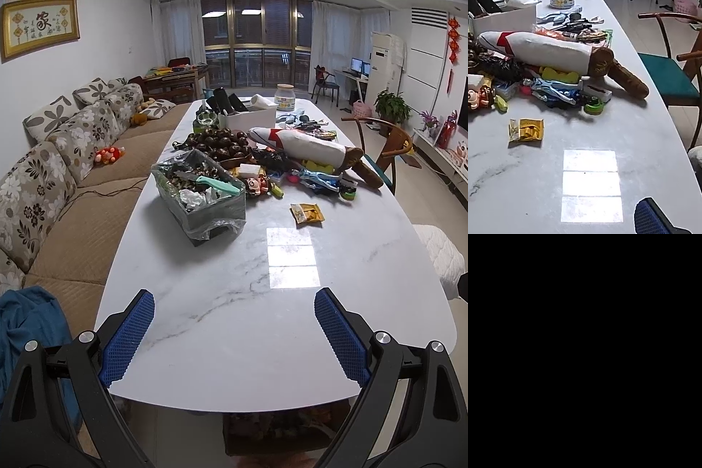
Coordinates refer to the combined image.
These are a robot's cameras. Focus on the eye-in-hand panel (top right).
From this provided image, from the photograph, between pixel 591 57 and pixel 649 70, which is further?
pixel 649 70

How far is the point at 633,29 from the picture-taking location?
9.859ft

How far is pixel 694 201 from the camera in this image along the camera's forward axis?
16.90 inches

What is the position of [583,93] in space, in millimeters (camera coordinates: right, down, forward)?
(-3, -52, 594)

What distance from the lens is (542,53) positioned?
1.918ft

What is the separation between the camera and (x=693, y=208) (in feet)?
1.37

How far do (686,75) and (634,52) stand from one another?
644 millimetres

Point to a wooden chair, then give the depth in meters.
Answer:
(671,80), 1.283 meters

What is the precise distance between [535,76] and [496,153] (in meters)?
0.22

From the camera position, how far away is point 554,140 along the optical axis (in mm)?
514

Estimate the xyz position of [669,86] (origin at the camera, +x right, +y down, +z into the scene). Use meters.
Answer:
(0.414, -0.145, 1.233)

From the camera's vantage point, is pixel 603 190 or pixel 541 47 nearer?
pixel 603 190

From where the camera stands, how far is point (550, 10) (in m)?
1.11

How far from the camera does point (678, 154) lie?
515 mm

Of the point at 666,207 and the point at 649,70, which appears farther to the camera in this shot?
the point at 649,70

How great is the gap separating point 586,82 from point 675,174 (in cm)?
32.2

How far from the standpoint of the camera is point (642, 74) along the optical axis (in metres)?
0.73

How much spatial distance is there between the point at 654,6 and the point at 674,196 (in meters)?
4.04

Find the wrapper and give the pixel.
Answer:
[525,129]
